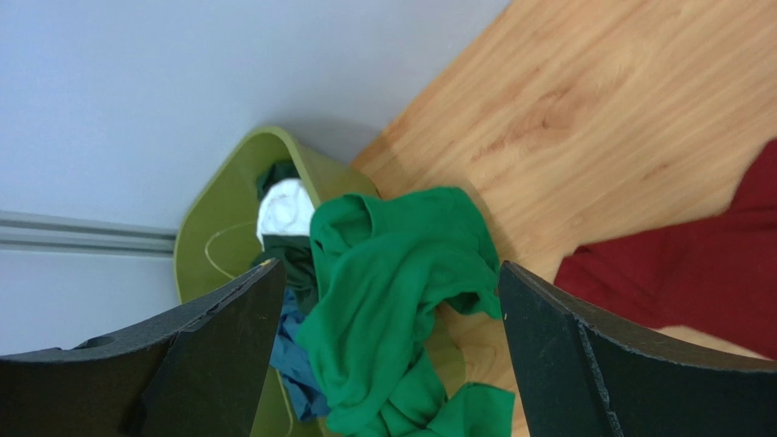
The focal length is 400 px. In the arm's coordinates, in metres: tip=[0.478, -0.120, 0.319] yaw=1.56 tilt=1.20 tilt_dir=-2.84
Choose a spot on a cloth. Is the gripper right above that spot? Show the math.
Cloth: at (405, 257)
Going straight down, the gripper lands at: (584, 294)
Offset right in the image ≈ -0.096 m
Offset up in the image ≈ 0.027 m
Image right, in the arm's axes = (cos(yaw), sin(yaw)) = (cos(1.56), sin(1.56)) = (0.011, 1.000)
Image up, in the arm's axes = (-sin(yaw), cos(yaw)) = (-1.000, 0.011)
Move = offset right × image right + offset up × image up = -0.096 × (0.011, 1.000) + 0.027 × (-1.000, 0.011) = (-0.028, -0.096) m
New position = tip + move = (0.478, -0.120) + (-0.028, -0.096) = (0.450, -0.216) m
Distance to move = √((-0.028)² + (-0.096)²) = 0.100 m
Lined up (within 0.02 m)? 0.100 ≥ 0.02, so no
